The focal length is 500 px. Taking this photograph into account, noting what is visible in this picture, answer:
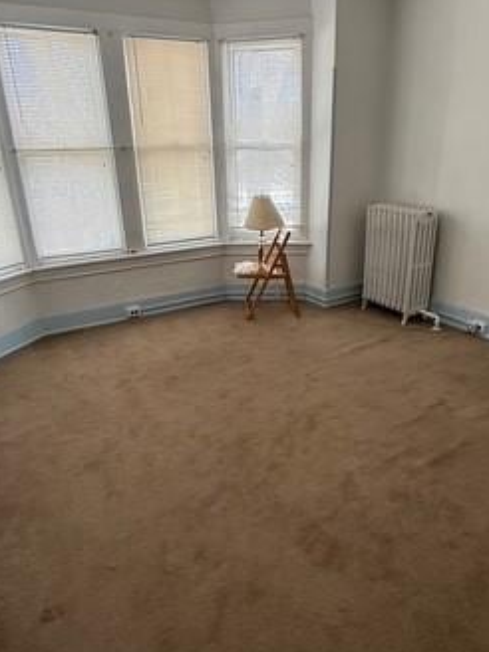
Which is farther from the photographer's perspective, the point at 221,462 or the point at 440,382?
the point at 440,382

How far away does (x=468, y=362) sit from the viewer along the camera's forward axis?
3.36m

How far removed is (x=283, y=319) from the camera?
4.28 m

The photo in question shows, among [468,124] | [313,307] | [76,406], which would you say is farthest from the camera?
[313,307]

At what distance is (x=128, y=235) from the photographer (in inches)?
170

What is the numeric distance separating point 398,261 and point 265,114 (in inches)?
66.4

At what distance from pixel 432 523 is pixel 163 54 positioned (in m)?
3.90

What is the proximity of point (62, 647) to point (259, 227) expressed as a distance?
3.15 meters

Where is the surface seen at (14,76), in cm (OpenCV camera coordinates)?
(-156, -169, 370)

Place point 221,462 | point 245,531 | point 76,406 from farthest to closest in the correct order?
point 76,406
point 221,462
point 245,531

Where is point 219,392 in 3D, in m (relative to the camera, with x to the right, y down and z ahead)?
(-0.14, 0.43, 3.08)

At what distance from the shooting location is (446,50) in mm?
3693

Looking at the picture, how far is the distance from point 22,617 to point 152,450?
980 mm

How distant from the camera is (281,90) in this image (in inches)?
169

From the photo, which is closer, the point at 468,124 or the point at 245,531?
the point at 245,531

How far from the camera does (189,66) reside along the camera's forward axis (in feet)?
14.0

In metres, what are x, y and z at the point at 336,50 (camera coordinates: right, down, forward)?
(0.71, -2.05, 3.90)

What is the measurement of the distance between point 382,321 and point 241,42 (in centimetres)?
254

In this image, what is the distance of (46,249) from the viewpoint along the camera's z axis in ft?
13.3

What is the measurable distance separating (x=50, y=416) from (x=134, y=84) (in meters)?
2.65

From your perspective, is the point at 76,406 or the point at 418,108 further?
the point at 418,108

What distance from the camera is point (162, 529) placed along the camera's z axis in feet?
6.59

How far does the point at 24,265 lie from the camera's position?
3.96m
